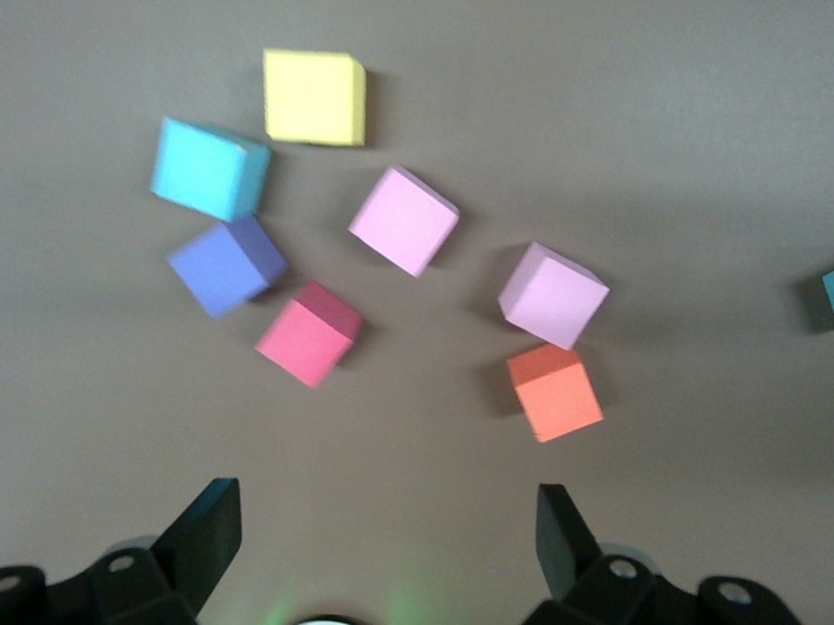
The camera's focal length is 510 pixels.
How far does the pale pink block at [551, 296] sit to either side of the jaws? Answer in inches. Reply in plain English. Measured left/right from the fingertips, the pale pink block at [551, 296] sits 4.5 in right.
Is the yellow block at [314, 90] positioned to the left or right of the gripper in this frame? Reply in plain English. To grasp the yellow block at [314, 90], the jaws have to slide left.
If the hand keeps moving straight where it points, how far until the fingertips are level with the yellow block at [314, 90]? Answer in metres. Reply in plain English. In the pointing direction, the distance still to close between the jaws and the yellow block at [314, 90] is 0.220 m.
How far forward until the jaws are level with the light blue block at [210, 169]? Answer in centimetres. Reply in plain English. The approach depth from the fingertips to the light blue block at [210, 169] is about 23.8 cm.
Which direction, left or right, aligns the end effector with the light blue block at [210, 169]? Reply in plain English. To line up with the light blue block at [210, 169], the gripper must shift left.
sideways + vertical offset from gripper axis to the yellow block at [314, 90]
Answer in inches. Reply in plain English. The alignment correction needed for the yellow block at [314, 90] in the gripper frame is 2.7 in left and 8.2 in up.
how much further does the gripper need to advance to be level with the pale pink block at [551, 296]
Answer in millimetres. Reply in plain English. The forward distance from the fingertips along the gripper's axis to the pale pink block at [551, 296] is 251 mm.
